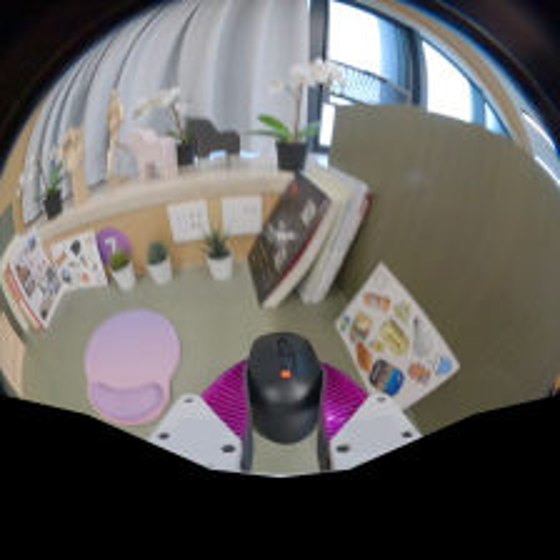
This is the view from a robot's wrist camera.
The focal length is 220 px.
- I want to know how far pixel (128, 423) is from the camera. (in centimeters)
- 21.0 centimeters
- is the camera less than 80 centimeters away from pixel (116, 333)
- yep
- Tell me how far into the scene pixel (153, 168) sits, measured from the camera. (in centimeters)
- 44.1 centimeters
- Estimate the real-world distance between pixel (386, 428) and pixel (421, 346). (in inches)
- 8.9 inches
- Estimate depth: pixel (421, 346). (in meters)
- 0.240 meters
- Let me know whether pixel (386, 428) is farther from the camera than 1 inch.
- yep
